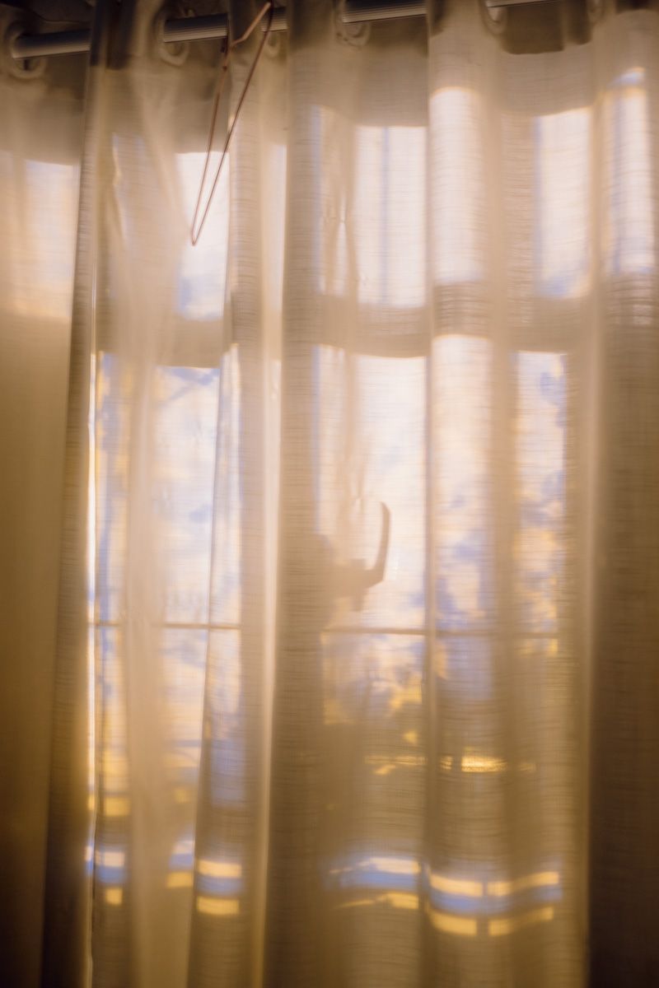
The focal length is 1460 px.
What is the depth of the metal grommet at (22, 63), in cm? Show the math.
Edge pixels: (7, 28), (40, 78)
Real size ≈ 6.9 cm
Apparent size = √((40 − 7)² + (78 − 28)²) = 60 px
Distance from the camera = focal length × real size ÷ apparent size = 1460 × 6.9 ÷ 60 = 167.9 cm
